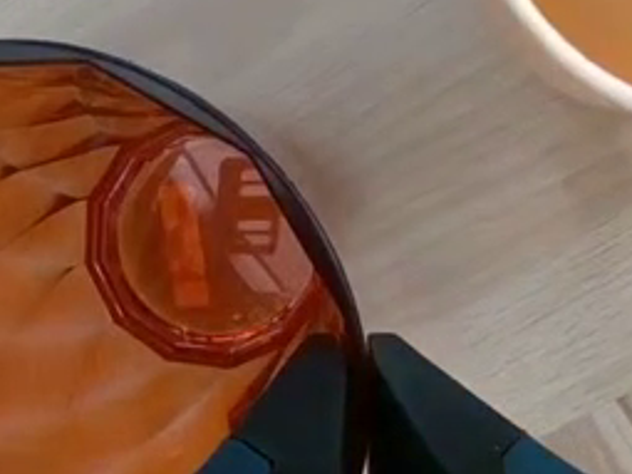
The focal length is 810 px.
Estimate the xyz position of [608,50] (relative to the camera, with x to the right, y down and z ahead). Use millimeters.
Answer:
(71, -45, 198)

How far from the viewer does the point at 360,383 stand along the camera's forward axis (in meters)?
0.092

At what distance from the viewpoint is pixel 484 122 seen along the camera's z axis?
211mm

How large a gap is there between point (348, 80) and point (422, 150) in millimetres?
27

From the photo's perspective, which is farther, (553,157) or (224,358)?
(553,157)

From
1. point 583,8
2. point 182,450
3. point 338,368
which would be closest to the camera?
point 338,368

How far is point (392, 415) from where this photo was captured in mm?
83

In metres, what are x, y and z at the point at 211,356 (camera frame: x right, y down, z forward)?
(-0.018, 0.020, 0.135)

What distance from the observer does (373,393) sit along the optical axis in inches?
3.55

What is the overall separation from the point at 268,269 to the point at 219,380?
20 millimetres

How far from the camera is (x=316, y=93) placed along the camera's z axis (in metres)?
0.217

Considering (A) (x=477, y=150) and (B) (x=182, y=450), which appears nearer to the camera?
(B) (x=182, y=450)

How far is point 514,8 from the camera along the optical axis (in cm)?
10.7

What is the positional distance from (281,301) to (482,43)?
108 millimetres

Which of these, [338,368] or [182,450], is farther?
[182,450]

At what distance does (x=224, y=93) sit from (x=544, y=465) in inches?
6.65

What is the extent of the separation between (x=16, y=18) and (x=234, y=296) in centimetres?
13.9

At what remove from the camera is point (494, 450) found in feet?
0.238

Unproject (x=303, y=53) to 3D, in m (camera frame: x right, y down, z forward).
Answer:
(-0.004, -0.049, 0.216)

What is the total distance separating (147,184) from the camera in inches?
5.33

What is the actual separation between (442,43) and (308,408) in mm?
149

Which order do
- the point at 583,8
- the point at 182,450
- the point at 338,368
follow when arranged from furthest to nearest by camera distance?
the point at 583,8, the point at 182,450, the point at 338,368

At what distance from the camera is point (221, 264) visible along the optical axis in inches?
5.32
